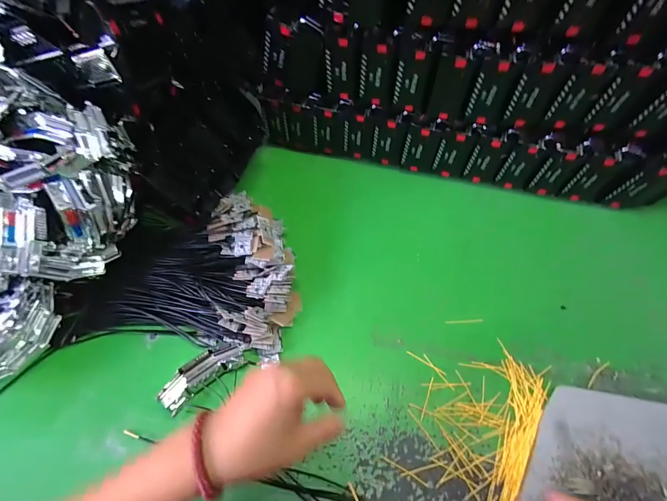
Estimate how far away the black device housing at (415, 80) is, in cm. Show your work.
Edge pixels: (418, 47), (406, 112)
True span ≈ 9.8 cm
Span in pixels = √((418 - 406)² + (112 - 47)²) = 66 px
Focal length ≈ 330 px
Depth = focal length · true span / span in pixels = 330 · 9.8 / 66 = 49.0 cm
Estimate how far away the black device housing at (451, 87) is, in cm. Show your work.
Edge pixels: (460, 55), (441, 120)
True span ≈ 9.9 cm
Span in pixels = √((460 - 441)² + (120 - 55)²) = 68 px
Depth = focal length · true span / span in pixels = 330 · 9.9 / 68 = 48.0 cm
